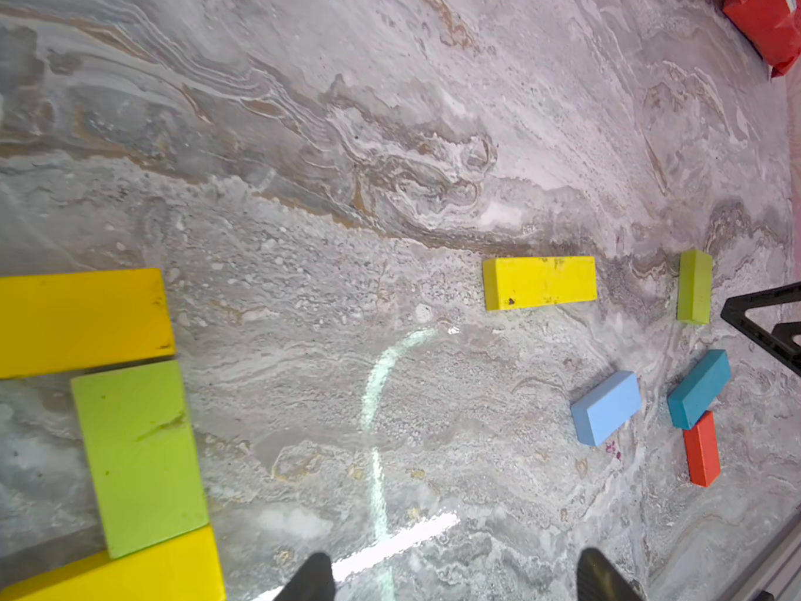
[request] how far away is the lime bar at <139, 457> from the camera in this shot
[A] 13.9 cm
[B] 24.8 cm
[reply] [A] 13.9 cm
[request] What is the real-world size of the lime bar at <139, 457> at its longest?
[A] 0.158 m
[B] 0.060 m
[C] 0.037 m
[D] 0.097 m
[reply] [B] 0.060 m
